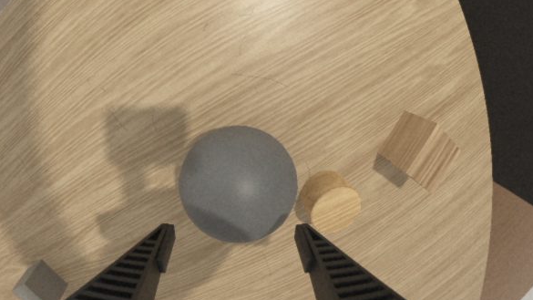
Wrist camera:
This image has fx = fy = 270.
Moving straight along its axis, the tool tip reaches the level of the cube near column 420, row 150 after 4.3 cm.
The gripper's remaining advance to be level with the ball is 1.3 cm.
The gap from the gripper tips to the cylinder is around 8.2 cm.
